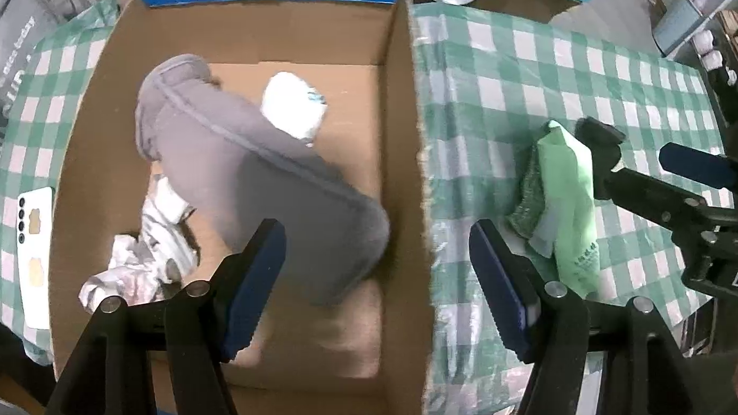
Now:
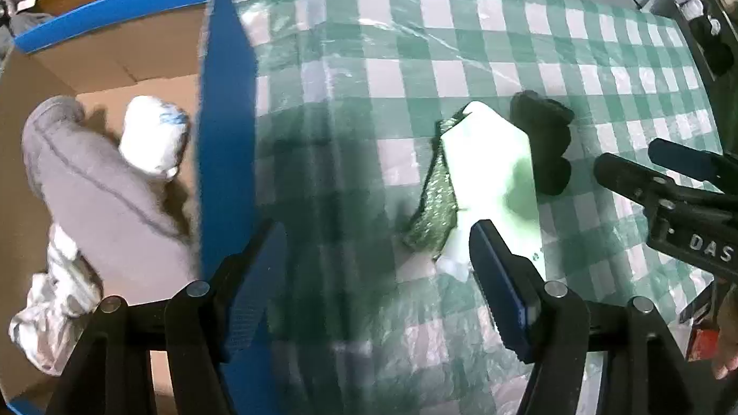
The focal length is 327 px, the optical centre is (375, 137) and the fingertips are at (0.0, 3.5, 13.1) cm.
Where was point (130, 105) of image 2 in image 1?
[273, 79]
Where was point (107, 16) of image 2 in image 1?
out of view
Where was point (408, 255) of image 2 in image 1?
[511, 233]
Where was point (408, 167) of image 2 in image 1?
[509, 165]
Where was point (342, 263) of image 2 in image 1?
[464, 236]
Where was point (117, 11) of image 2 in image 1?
out of view
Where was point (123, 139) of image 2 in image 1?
[263, 109]
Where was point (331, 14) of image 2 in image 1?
[450, 34]
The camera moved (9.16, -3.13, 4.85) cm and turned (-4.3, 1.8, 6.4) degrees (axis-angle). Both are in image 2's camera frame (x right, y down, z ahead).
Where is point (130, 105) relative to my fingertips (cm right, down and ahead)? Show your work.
In image 1: (273, 79)
Lens distortion: too large to triangulate
Depth ≈ 19.7 cm
Right of the camera ≈ -18.7 cm
Down from the camera ≈ -2.4 cm
Offset = (right, down, depth) - fingertips = (-18.7, -2.4, 19.7) - (0.0, 3.5, 13.1) = (-18.7, -5.9, 6.6) cm
Between the fingers? no
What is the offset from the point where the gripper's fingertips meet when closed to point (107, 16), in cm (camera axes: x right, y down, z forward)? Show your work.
In image 1: out of view, so can't triangulate
Depth ≈ 15.7 cm
Right of the camera ≈ -18.5 cm
Down from the camera ≈ -8.4 cm
Offset = (right, down, depth) - fingertips = (-18.5, -8.4, 15.7) - (0.0, 3.5, 13.1) = (-18.5, -11.9, 2.6) cm
Between the fingers? no
